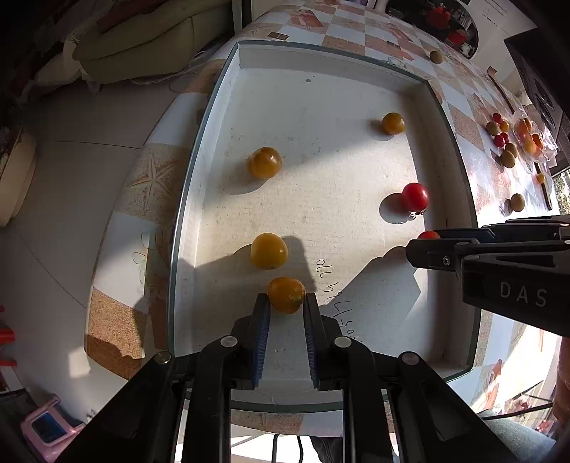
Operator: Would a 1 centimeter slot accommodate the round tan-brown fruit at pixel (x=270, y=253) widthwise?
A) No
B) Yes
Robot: A)
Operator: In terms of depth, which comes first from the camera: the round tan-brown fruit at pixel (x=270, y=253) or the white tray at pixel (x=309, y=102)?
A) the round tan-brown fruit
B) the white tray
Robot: A)
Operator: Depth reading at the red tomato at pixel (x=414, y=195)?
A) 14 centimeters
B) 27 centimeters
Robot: A)
